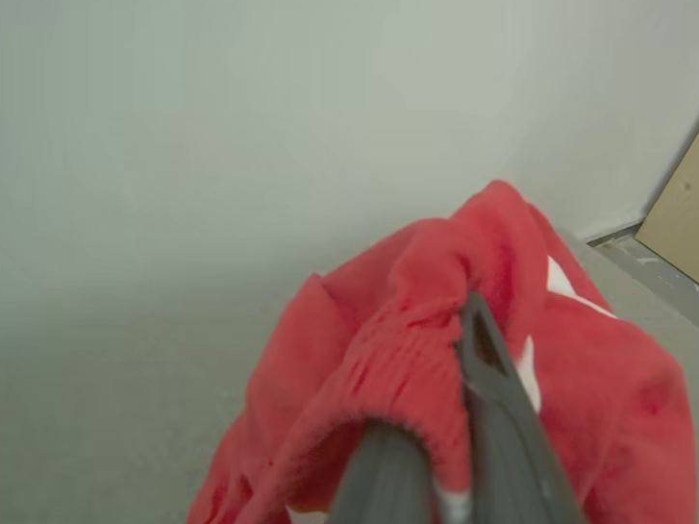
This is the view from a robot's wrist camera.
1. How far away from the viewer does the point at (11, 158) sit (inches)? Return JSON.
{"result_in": 16.7}
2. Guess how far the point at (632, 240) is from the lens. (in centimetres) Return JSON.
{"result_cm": 130.3}
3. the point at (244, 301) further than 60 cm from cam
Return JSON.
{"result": false}
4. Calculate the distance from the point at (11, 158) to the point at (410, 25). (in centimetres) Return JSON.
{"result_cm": 40.3}
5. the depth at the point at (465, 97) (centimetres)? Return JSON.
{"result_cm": 64.2}
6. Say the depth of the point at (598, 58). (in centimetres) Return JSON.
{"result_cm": 74.2}
